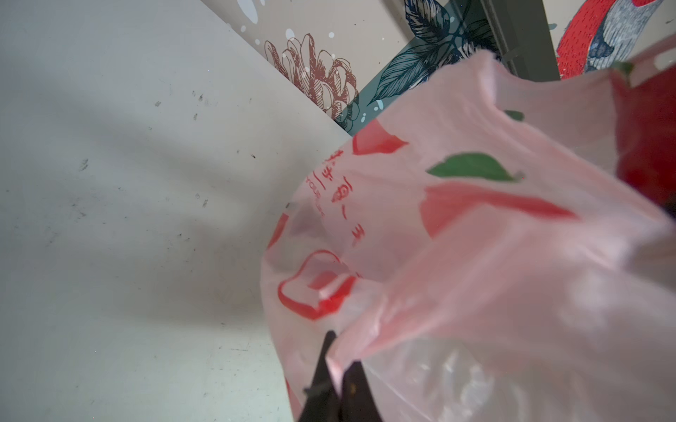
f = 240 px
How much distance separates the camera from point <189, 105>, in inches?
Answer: 12.2
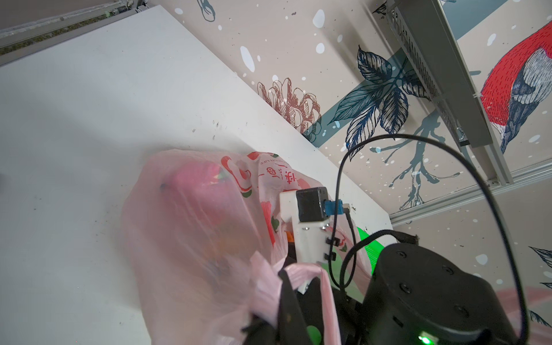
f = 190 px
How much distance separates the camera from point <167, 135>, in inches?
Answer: 12.8
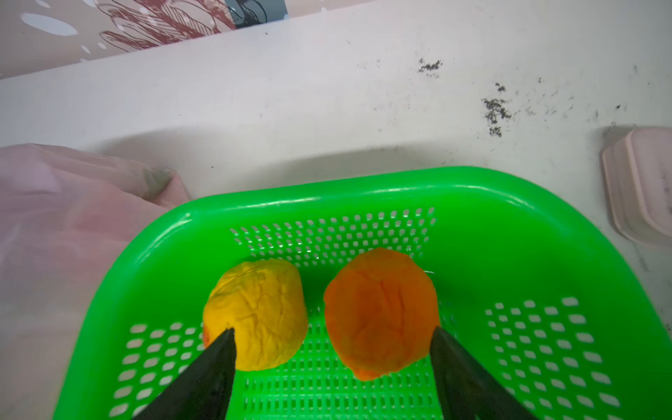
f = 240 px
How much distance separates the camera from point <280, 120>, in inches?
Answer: 11.4
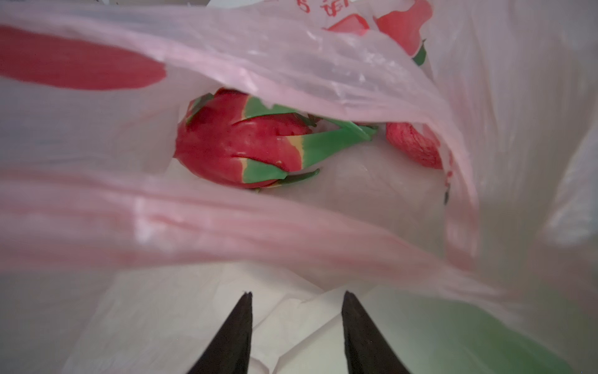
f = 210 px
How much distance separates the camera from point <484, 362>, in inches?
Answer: 6.0
